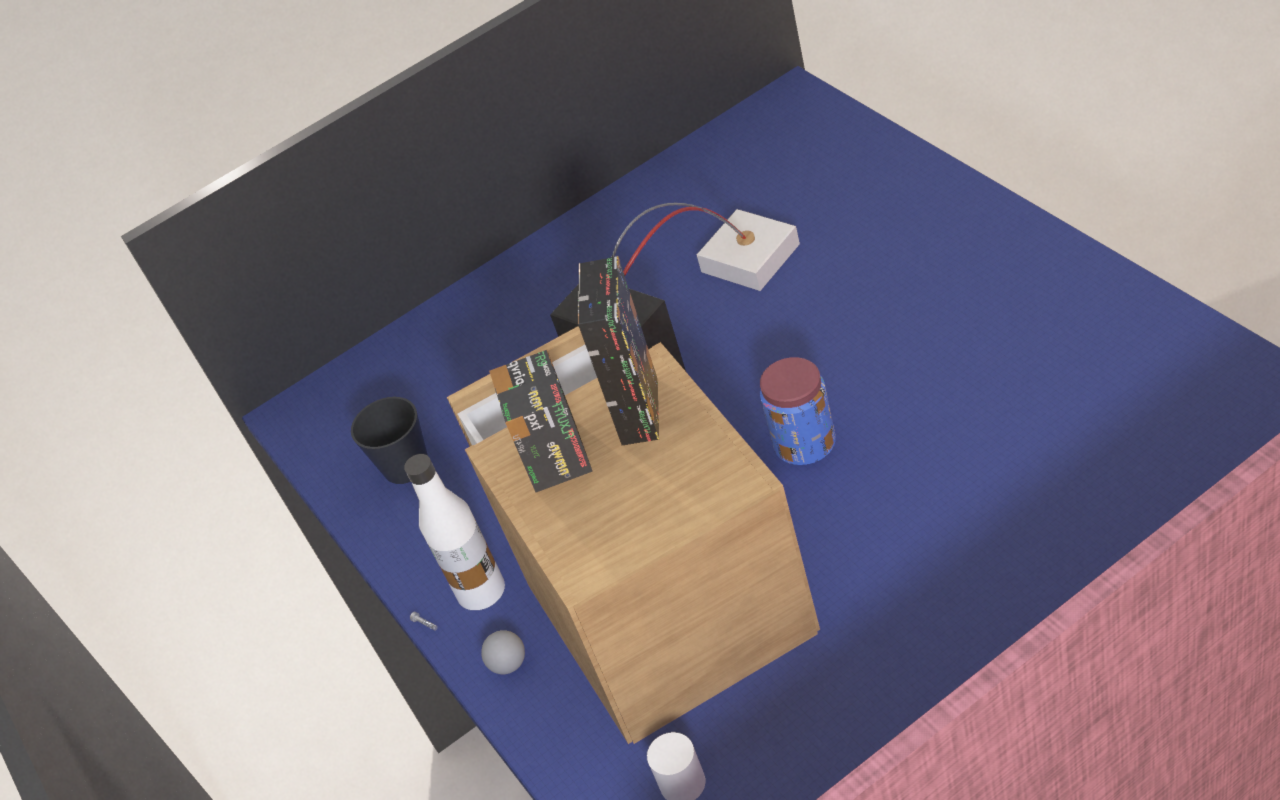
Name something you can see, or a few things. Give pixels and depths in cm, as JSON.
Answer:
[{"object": "bottle", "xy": [454, 538], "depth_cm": 178.5}, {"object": "cup", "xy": [389, 436], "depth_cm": 207.0}]

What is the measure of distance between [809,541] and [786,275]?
0.457 m

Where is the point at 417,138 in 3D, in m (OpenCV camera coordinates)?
(-0.298, -0.350, 2.137)

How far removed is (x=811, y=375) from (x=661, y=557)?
0.395 m

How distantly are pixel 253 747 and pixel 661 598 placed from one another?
1601mm

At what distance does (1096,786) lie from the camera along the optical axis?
1.562 metres

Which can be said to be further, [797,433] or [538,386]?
[797,433]

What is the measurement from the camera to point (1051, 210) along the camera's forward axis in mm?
3419

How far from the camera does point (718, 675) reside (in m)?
1.703

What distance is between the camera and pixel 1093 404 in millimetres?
1876

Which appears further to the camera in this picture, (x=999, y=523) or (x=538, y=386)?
(x=999, y=523)

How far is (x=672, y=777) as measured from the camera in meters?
1.603

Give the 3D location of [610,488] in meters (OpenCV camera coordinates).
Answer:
(-0.030, 0.090, 1.623)

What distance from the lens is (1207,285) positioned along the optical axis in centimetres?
316.9

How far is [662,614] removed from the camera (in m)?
1.597

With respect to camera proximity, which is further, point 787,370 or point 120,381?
point 120,381

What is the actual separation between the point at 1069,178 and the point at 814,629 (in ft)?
6.653

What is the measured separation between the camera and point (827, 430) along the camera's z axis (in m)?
1.888
